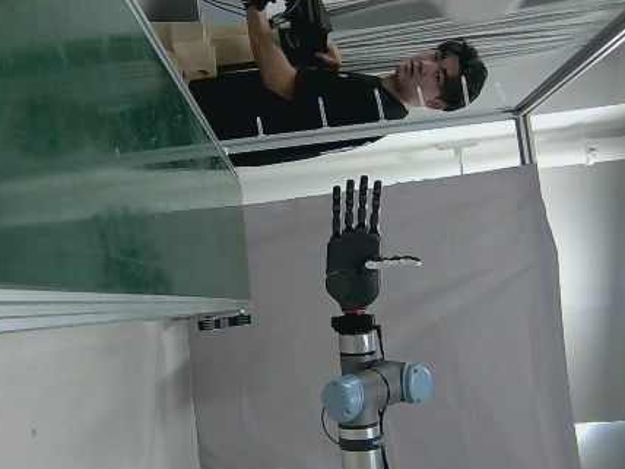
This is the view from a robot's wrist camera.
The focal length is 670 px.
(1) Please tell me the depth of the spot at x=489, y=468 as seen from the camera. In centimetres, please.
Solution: The spot at x=489, y=468 sits about 171.6 centimetres away.
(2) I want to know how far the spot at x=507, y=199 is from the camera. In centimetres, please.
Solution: Roughly 177.8 centimetres from the viewpoint.
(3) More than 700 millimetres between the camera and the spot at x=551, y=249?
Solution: Yes.
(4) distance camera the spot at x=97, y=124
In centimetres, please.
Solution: Approximately 43.8 centimetres.
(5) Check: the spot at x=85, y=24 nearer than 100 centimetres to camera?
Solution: Yes.
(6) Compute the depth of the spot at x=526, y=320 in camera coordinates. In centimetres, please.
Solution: Depth: 174.4 centimetres.
